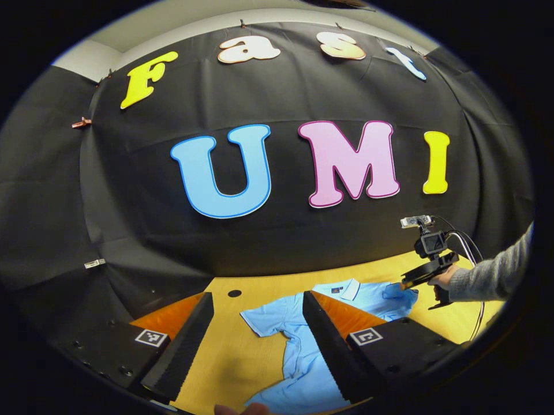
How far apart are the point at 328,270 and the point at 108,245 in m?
0.919

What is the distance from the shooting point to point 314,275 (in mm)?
693

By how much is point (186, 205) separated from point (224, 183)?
0.169m

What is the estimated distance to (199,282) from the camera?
69.8cm

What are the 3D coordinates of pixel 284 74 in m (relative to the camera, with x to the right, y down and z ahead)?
(0.048, -0.557, 0.510)

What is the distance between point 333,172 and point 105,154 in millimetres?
962

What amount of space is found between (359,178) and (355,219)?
0.163 meters

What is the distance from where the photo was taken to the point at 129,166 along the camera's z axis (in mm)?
562

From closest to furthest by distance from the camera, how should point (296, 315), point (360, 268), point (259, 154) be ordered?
1. point (296, 315)
2. point (259, 154)
3. point (360, 268)

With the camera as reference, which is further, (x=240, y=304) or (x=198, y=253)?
(x=198, y=253)

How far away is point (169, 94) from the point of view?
1.686 ft

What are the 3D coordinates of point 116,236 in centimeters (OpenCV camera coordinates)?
(-64.3, 13.0, 52.7)

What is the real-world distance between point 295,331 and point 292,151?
0.607 m

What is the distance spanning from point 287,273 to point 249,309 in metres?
0.257

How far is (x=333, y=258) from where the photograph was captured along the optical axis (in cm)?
68.1

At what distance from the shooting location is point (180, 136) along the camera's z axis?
1.802 ft

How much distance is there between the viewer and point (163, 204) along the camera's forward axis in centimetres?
59.7

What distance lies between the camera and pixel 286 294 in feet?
1.930

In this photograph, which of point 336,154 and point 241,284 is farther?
point 241,284

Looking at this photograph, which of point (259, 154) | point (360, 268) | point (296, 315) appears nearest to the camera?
point (296, 315)

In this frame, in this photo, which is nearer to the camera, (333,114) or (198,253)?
(333,114)

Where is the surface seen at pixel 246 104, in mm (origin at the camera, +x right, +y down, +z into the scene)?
(-92, -401, 534)

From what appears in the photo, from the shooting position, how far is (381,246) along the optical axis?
0.664 metres
